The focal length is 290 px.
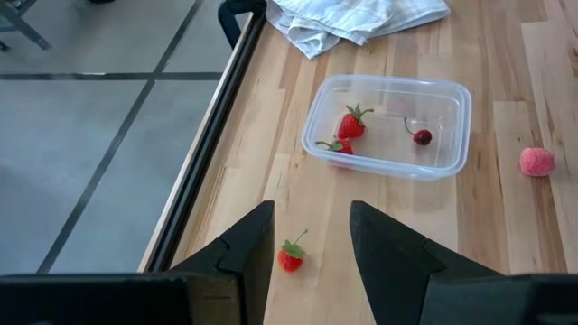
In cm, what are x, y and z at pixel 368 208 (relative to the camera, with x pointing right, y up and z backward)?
(2.6, -1.5, -9.8)

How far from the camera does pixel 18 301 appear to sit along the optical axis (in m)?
0.035

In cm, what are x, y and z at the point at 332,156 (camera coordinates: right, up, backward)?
(4.9, 1.0, -34.8)

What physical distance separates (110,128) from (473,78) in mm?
2061

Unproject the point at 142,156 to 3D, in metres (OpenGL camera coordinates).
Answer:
(-0.861, 0.051, -1.684)

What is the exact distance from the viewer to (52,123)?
2.054 metres

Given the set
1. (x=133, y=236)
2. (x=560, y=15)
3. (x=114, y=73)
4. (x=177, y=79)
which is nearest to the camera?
(x=560, y=15)

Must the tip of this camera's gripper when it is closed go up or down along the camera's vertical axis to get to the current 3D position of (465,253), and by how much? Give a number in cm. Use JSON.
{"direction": "down", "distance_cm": 6.8}

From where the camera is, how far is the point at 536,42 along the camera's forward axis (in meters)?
0.388

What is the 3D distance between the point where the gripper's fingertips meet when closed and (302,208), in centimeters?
24.6

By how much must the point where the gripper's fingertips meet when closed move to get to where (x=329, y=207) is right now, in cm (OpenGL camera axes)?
(3.5, -3.0, -23.6)

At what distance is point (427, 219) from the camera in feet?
1.022

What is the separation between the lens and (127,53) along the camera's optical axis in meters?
2.286

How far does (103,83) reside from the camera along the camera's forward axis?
2.154 m

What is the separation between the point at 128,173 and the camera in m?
1.645

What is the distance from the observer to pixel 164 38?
2.277 metres

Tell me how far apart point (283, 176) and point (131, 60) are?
234.9 cm

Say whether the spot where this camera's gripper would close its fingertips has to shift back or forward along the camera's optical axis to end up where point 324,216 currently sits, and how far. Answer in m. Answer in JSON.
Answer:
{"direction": "forward", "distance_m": 0.232}

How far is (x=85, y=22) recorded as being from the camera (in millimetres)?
2715

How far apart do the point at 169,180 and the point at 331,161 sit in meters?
1.377

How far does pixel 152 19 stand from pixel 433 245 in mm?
2975

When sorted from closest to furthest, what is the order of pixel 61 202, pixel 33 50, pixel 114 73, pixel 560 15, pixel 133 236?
pixel 560 15, pixel 133 236, pixel 61 202, pixel 114 73, pixel 33 50

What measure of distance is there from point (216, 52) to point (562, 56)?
6.454 feet

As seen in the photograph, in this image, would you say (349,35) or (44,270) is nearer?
(349,35)

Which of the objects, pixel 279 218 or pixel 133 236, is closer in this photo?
pixel 279 218

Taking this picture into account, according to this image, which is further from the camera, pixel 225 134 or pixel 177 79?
pixel 177 79

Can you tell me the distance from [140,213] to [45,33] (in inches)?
99.03
